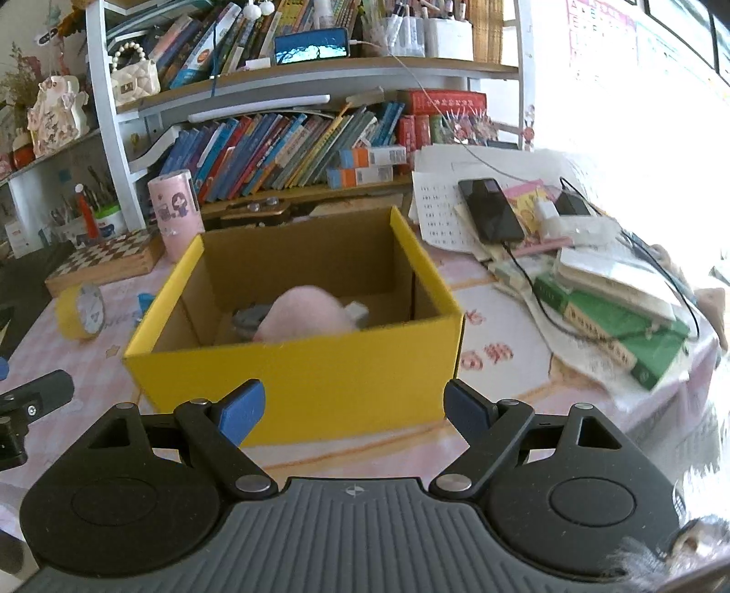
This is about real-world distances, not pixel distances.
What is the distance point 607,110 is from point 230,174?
143.6 centimetres

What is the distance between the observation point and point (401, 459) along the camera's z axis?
0.256 meters

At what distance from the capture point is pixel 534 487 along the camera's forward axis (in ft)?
0.165

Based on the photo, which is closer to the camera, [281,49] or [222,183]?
[281,49]

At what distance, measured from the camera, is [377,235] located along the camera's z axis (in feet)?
1.306

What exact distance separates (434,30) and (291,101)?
34.7 centimetres

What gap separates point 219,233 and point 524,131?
731 mm

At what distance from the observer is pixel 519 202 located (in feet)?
1.746

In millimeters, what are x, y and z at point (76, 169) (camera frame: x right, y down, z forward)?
(-870, -423, 756)

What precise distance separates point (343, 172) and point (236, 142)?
0.841 ft

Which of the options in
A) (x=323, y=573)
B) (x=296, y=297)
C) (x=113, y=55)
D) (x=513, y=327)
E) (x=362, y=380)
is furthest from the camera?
(x=113, y=55)

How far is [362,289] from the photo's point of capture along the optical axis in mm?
440

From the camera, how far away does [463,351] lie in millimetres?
348

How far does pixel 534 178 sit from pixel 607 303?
322 mm

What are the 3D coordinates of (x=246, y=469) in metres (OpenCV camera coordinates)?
(-0.021, 0.033, 0.060)

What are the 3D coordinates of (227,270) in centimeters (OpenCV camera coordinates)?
(-15.3, -4.1, 40.3)

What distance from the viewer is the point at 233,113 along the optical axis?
2.034ft

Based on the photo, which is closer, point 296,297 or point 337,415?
point 337,415

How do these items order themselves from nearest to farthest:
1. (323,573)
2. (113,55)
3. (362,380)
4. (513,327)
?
(323,573)
(362,380)
(513,327)
(113,55)

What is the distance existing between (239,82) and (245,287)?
1.520 feet

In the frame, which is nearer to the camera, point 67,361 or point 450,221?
point 67,361

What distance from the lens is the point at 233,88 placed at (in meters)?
0.616

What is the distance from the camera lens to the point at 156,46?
1.580 ft
